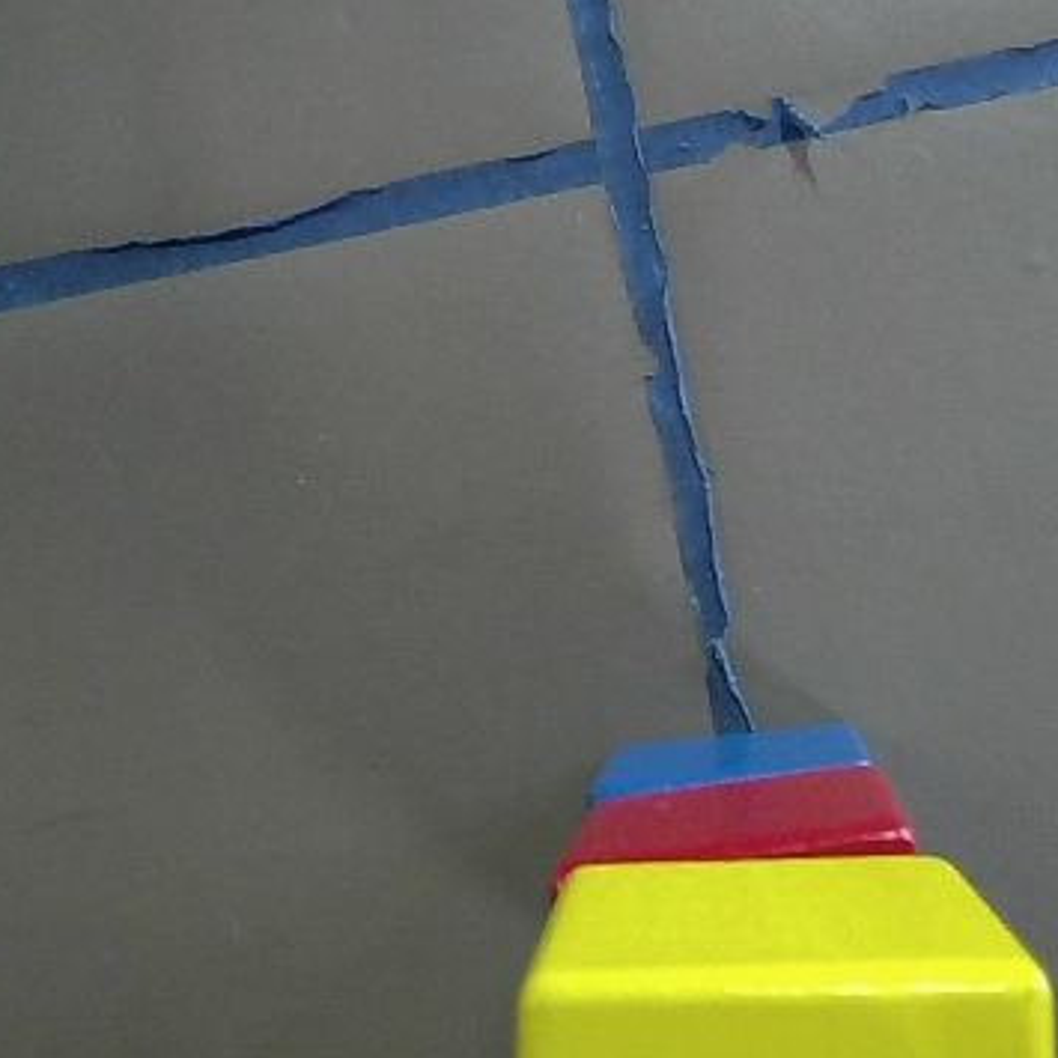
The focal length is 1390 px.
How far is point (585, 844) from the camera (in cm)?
21.3
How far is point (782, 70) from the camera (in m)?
0.296
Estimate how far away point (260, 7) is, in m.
0.301
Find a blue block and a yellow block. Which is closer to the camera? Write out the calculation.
Blue block: pixel (779, 755), depth ~ 25.6 cm
Yellow block: pixel (806, 993), depth ~ 13.6 cm
Compare the depths: 13.6 < 25.6
Closer: yellow block
